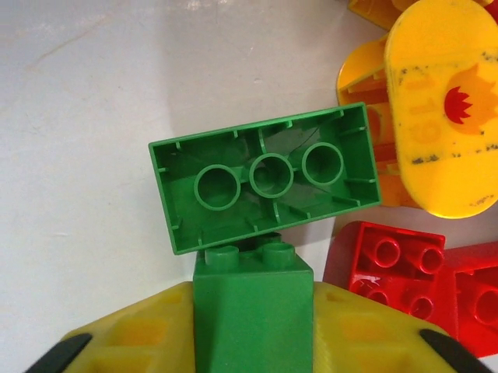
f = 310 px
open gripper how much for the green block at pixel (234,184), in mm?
31 millimeters
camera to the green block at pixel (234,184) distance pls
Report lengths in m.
0.089 meters
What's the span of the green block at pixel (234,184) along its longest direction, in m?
0.062 meters
